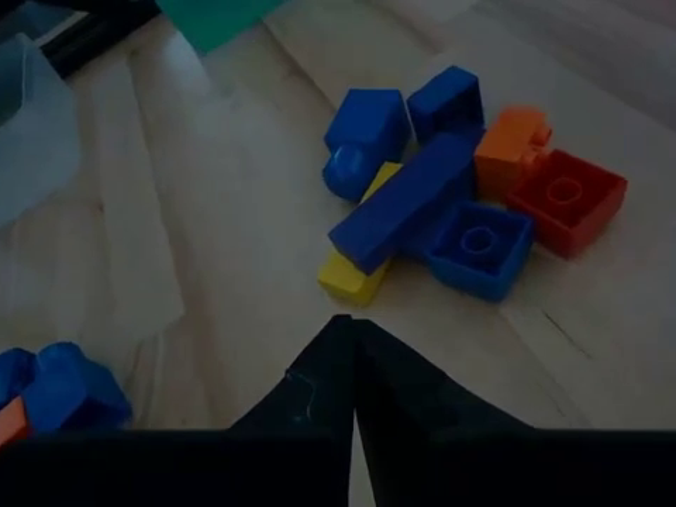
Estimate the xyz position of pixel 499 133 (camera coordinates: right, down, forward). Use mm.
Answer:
(71, -53, 206)

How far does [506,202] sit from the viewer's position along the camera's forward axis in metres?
0.199

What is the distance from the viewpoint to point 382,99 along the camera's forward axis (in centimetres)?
24.7

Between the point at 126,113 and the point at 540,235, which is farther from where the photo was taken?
the point at 126,113

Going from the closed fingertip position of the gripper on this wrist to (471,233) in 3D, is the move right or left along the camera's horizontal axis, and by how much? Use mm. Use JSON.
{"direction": "right", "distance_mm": 51}

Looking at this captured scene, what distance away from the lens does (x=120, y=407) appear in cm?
22.6

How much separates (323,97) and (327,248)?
12.7 centimetres

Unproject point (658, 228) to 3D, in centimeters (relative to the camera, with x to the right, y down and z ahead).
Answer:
(13.0, -1.0, 19.1)

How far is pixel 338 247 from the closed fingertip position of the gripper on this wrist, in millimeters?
100

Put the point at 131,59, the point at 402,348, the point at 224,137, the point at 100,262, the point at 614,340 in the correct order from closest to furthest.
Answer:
the point at 402,348
the point at 614,340
the point at 100,262
the point at 224,137
the point at 131,59

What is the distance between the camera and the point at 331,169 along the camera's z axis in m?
0.239

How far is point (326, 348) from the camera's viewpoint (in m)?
0.086

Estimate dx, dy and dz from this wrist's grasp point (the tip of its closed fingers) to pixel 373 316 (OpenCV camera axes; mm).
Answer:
(12, 10, 104)

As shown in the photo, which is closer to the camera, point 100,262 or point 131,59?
point 100,262

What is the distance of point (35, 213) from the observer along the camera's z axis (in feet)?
1.225

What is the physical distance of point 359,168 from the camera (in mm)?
236

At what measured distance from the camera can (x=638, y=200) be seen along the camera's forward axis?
0.658 feet

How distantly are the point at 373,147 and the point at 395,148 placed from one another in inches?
0.73

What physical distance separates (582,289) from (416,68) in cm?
18.0

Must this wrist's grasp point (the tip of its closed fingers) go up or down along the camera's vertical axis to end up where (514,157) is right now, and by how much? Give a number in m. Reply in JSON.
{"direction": "up", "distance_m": 0.060}

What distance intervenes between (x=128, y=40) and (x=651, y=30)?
1.601ft

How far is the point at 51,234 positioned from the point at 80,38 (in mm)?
282

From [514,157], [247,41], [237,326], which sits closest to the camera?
[514,157]

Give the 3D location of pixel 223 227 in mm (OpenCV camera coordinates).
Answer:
(-72, -16, 282)

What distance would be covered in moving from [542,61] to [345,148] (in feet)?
0.414

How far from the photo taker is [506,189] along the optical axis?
20.9cm

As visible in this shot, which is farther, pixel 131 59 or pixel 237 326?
pixel 131 59
